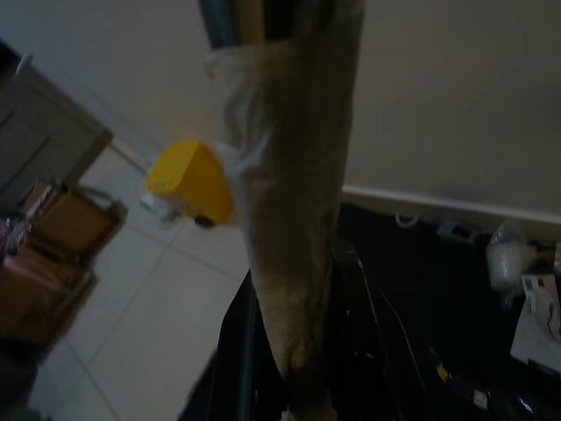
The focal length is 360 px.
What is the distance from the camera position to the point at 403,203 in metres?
0.806

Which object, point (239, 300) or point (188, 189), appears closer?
point (239, 300)

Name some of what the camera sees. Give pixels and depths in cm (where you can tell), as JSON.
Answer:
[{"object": "bristles", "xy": [294, 262], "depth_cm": 6.2}, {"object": "yellow plastic bin", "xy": [192, 182]}]

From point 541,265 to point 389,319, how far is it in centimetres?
72.0

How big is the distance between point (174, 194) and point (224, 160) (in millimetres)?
1106

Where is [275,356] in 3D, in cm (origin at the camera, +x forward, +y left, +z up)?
(6.4, 0.2, -2.7)

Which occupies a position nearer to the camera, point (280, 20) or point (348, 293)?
point (280, 20)

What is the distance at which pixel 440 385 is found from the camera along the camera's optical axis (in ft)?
2.074

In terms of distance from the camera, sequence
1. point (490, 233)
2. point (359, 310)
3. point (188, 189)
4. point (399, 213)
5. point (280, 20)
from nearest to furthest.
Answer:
point (280, 20) → point (359, 310) → point (490, 233) → point (399, 213) → point (188, 189)

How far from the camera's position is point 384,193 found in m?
0.831

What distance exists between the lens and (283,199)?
5.9 centimetres

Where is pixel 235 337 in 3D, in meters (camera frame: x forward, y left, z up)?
(0.064, 0.009, -0.023)

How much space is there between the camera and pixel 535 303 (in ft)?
1.950

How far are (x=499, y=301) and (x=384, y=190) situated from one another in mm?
321

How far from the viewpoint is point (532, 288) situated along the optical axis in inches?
23.65

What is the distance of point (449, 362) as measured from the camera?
2.107 feet

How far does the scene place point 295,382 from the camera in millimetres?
66
